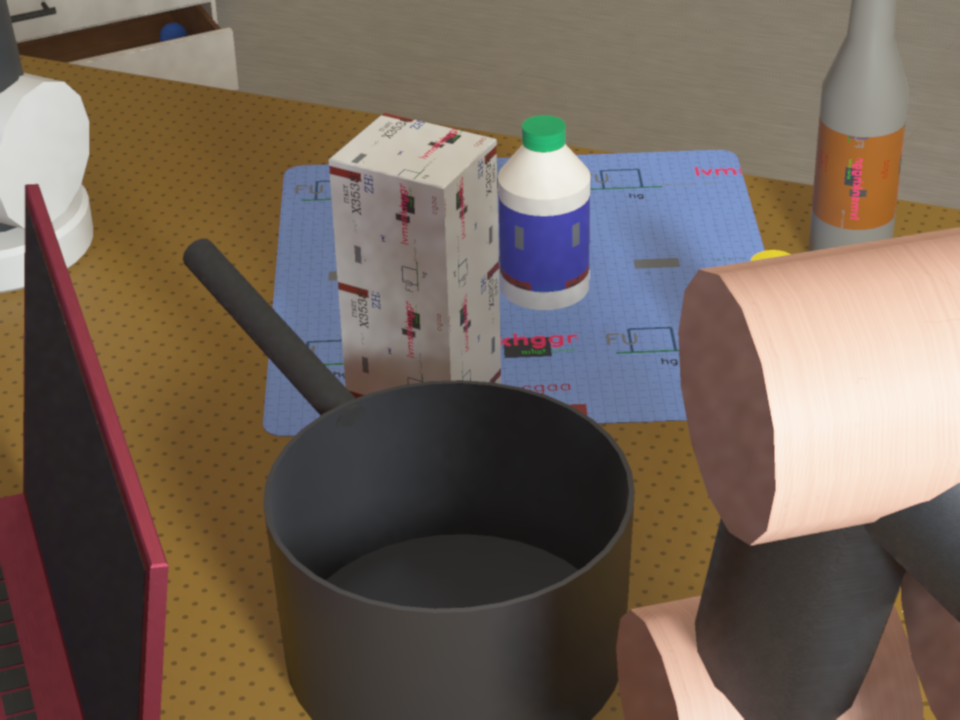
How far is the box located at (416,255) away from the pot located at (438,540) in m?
0.17
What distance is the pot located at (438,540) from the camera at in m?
1.23
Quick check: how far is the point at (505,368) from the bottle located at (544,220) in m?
0.11
